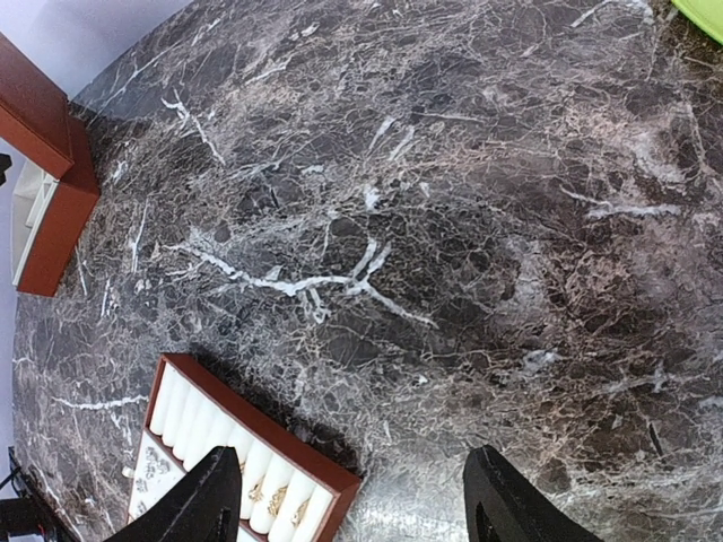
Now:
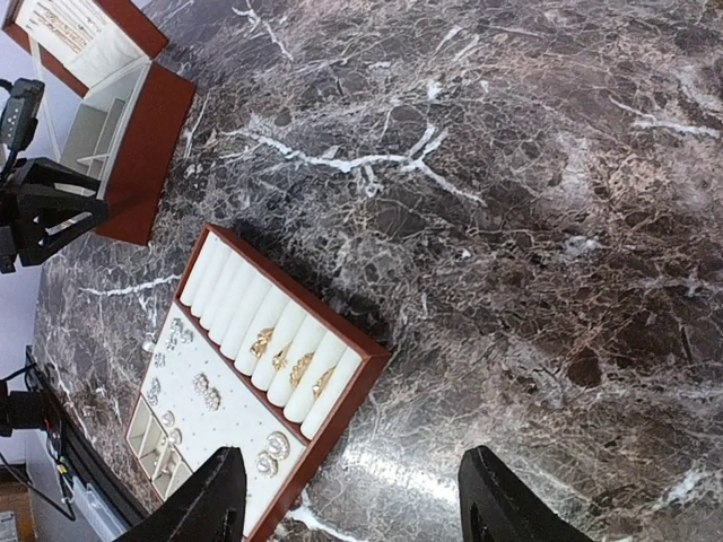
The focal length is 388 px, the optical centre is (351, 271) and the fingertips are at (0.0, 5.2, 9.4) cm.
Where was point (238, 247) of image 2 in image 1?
[196, 382]
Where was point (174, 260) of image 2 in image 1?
[138, 380]
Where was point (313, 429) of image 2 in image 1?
out of view
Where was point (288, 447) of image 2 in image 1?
out of view
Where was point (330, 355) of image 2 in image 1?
[302, 490]
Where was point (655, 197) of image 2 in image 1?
[615, 295]
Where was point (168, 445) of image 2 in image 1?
out of view
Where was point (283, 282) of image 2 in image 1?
[245, 420]
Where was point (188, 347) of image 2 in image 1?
[166, 476]
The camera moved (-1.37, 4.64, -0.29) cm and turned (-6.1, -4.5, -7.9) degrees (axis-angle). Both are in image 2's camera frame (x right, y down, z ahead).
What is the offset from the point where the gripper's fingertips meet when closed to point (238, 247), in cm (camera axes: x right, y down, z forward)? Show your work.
Same point in image 1: (196, 382)
Lens distortion: too large to triangulate
Depth ~ 23.5 cm
Right of the camera ~ -7.0 cm
Down from the camera ~ -1.5 cm
From the fingertips = (right, down, depth) - fingertips = (-7.0, -1.5, 23.5) - (0.0, 5.2, 9.4) = (-7.0, -6.7, 14.1) cm
Between the fingers? no
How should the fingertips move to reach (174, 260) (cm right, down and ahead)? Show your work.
Same point in image 1: (138, 380)
Lens distortion: too large to triangulate
Depth ~ 30.8 cm
Right of the camera ~ -15.1 cm
Down from the camera ~ -1.0 cm
From the fingertips = (right, down, depth) - fingertips = (-15.1, -1.0, 30.8) - (0.0, 5.2, 9.4) = (-15.1, -6.2, 21.4) cm
Between the fingers? no
